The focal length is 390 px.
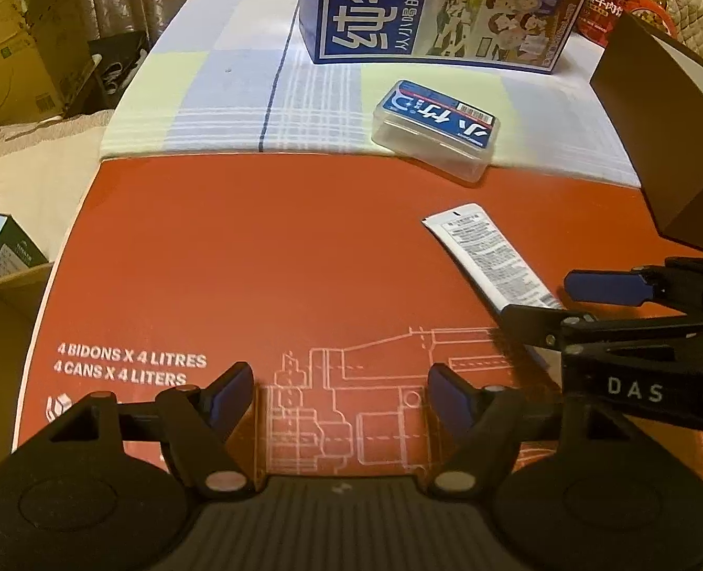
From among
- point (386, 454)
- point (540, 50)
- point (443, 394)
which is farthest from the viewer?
point (540, 50)

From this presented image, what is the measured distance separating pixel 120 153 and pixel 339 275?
19.2 centimetres

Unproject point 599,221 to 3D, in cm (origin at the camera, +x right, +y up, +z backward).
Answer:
(19.8, 4.9, -26.3)

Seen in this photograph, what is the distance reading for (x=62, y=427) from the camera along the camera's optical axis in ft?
0.219

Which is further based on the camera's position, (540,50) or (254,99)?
(540,50)

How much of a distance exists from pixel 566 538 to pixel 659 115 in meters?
0.386

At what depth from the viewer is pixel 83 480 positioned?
0.051m

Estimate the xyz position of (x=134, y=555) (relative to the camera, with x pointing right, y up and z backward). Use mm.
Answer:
(-30, -39, -39)

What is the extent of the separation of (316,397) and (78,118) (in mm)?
838

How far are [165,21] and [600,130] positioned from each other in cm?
153.5

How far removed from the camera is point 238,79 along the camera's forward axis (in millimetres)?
292

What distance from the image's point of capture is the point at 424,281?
220mm

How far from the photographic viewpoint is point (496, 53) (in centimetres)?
33.1

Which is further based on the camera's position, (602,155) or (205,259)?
(602,155)

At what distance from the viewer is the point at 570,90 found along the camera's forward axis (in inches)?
14.01

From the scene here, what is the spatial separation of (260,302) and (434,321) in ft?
0.307

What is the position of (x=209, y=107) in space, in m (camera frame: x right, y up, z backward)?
(-0.112, 0.140, -0.272)

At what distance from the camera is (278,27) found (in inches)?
13.50

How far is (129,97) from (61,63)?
0.758 m

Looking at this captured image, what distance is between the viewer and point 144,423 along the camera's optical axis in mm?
86

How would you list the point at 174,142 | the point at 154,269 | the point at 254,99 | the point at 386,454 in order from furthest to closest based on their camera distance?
the point at 254,99 → the point at 174,142 → the point at 154,269 → the point at 386,454

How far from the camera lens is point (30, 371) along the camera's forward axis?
0.534 ft

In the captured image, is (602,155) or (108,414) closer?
(108,414)
